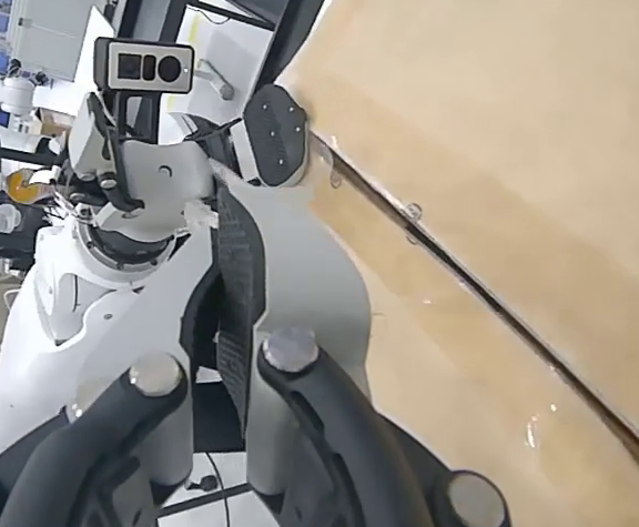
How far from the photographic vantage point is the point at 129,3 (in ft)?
2.939

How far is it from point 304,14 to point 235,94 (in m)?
0.991

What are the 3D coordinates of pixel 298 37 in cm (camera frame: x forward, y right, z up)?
(106.6, -4.4, 45.4)

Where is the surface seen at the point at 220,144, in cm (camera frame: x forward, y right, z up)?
(31.6, -6.2, 6.8)

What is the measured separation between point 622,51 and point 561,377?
4.22 inches

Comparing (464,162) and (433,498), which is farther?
(464,162)

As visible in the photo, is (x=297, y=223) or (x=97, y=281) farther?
(x=97, y=281)

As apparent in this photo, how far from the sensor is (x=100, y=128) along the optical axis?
0.853 ft

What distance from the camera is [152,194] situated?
302 millimetres

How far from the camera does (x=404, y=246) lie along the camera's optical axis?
0.823 feet

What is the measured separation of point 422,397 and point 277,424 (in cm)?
16.4

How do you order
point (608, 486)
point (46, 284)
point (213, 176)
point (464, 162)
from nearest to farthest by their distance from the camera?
point (608, 486) < point (464, 162) < point (213, 176) < point (46, 284)

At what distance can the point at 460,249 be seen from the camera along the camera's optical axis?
221mm

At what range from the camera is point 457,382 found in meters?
0.223

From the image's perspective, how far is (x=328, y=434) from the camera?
77 mm

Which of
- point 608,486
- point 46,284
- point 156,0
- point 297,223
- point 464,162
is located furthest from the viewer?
point 156,0

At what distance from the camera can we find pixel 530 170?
0.656 feet

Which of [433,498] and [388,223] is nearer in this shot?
[433,498]

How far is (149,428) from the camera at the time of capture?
76 mm

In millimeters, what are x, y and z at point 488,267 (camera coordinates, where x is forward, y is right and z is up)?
(209, 61, -3)

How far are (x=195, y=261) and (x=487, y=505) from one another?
0.066 meters

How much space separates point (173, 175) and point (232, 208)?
214 mm

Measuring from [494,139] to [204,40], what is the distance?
7.424 feet
